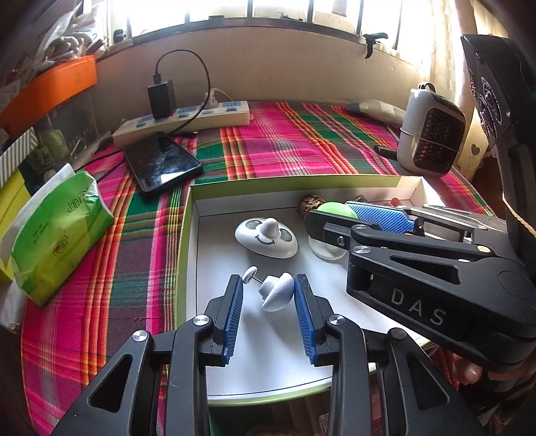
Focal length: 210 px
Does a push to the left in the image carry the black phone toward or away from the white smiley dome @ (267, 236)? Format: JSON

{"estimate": "away from"}

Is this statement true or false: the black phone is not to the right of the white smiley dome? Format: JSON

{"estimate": "true"}

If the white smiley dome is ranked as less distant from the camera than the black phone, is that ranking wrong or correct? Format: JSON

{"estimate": "correct"}

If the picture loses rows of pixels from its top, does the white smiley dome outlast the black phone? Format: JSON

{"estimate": "yes"}

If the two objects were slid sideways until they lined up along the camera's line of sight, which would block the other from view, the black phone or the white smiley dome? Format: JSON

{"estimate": "the white smiley dome"}

